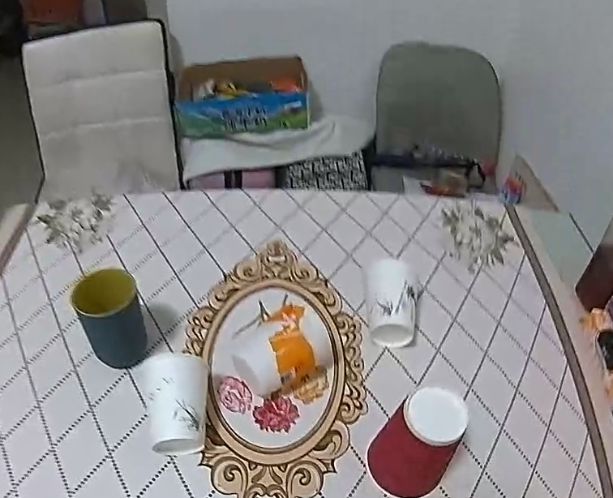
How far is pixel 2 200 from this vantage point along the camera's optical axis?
1.98 metres

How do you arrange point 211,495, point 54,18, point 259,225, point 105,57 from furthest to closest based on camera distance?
point 54,18 > point 105,57 > point 259,225 > point 211,495

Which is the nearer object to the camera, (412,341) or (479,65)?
(412,341)

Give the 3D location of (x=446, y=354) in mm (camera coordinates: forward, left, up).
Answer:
(603, -179, -125)

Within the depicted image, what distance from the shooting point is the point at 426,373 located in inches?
22.71

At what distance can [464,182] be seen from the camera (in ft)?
4.57

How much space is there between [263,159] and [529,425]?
3.197ft

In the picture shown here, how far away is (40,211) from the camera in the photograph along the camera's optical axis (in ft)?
2.49

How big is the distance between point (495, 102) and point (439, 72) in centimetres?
19.8

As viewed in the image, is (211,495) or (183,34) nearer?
(211,495)

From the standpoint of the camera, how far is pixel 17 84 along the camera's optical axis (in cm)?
302.1

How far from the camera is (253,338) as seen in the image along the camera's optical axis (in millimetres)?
513

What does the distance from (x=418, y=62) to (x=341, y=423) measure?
1191 mm

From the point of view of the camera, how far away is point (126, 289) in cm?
51.1

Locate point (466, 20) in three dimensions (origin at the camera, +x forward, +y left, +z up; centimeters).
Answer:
(133.0, -48.9, 69.8)

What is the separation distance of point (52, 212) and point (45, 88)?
0.68 metres

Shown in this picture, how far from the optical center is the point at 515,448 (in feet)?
1.67

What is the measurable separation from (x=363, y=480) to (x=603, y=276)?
48.5 centimetres

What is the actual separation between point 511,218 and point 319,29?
833 mm

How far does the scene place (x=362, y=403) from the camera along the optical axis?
0.54 metres

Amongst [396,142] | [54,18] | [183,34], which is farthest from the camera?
[54,18]

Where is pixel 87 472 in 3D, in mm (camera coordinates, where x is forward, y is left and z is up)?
(439, 225, -226)

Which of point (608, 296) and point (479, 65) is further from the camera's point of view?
point (479, 65)
